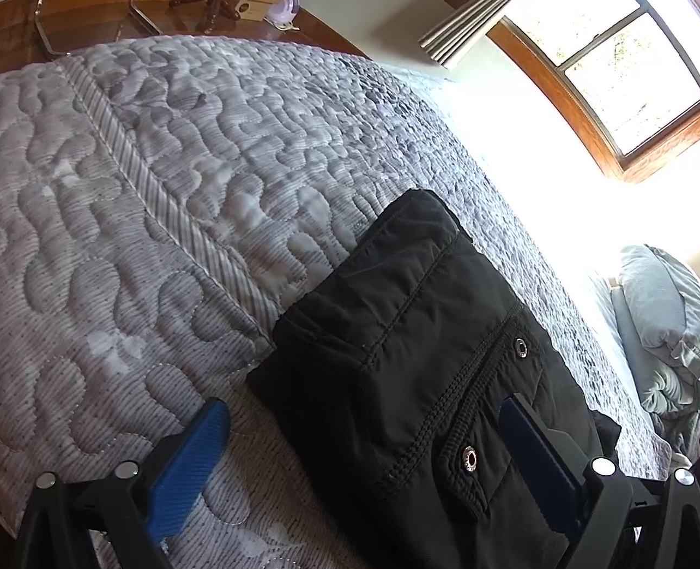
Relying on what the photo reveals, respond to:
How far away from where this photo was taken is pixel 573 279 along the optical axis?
2.632 feet

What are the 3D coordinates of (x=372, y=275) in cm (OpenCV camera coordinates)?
(1.0, -0.4, 14.6)

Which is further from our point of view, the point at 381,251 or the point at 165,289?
the point at 381,251

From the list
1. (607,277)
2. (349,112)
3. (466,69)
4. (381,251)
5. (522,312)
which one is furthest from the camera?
(466,69)

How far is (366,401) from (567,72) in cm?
230.4

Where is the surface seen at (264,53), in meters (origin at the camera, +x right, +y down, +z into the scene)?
(-0.094, -0.247, 0.286)

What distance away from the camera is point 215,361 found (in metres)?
0.121

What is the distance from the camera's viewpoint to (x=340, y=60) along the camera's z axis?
0.432m

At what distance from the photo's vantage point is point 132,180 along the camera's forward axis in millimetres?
131

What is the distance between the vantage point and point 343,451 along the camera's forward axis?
0.336 feet

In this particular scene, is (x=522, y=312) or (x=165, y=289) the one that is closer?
(x=165, y=289)

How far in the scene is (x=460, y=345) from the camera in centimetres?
15.2

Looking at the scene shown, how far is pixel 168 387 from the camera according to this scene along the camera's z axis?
0.103 metres

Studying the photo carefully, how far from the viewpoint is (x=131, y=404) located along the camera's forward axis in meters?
0.090

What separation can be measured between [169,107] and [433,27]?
2.109m

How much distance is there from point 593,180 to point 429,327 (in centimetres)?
215.1

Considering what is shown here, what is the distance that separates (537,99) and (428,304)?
205.8 cm

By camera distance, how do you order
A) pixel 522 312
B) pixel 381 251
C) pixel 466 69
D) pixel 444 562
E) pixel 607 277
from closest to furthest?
pixel 444 562 < pixel 381 251 < pixel 522 312 < pixel 607 277 < pixel 466 69

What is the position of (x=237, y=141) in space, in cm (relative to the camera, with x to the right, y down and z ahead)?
(-6.8, -8.7, 18.1)

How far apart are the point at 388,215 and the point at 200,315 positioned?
116mm

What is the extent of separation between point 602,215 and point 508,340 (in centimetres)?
216.3

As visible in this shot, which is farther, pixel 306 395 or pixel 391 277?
pixel 391 277

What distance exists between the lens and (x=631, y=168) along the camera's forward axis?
55.83 inches
